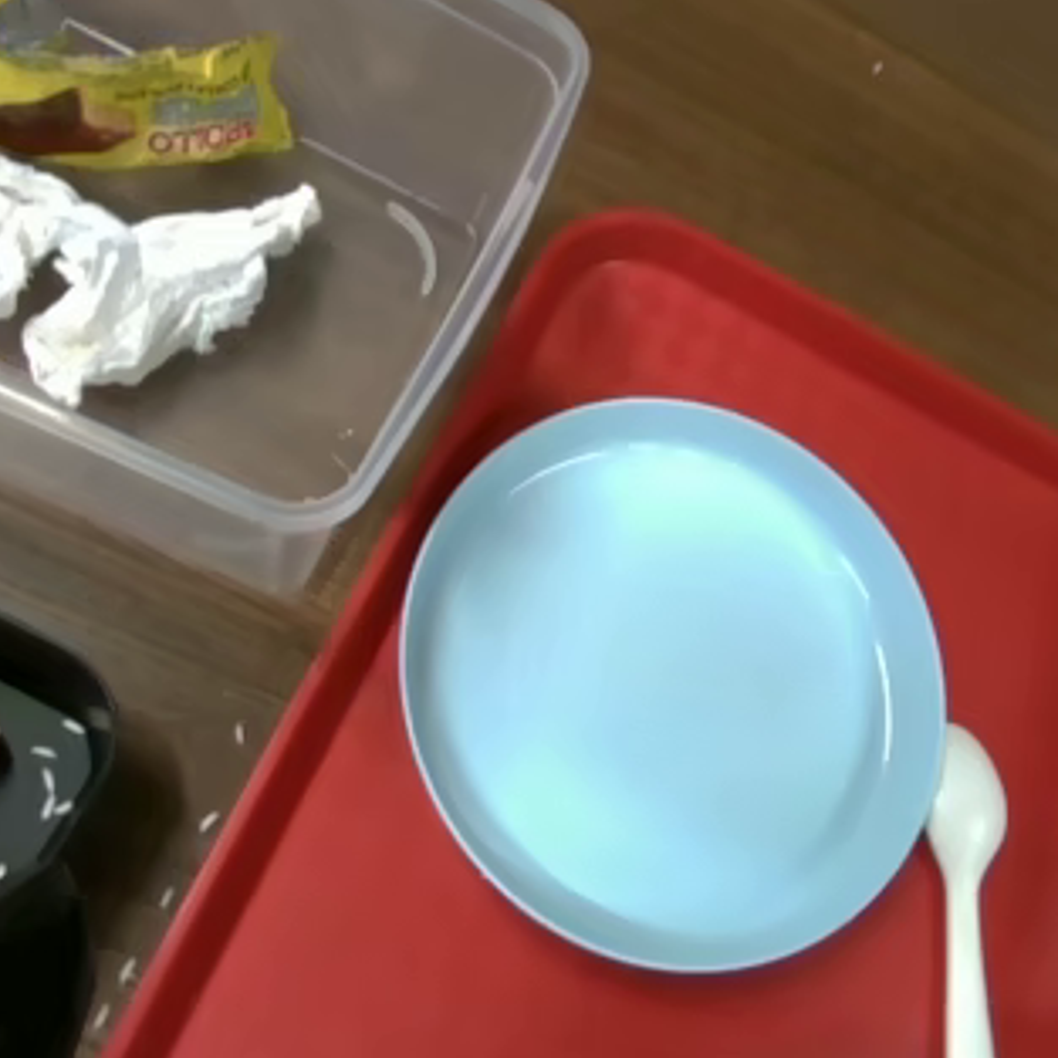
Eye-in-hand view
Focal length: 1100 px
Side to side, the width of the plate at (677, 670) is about 18.2 centimeters.
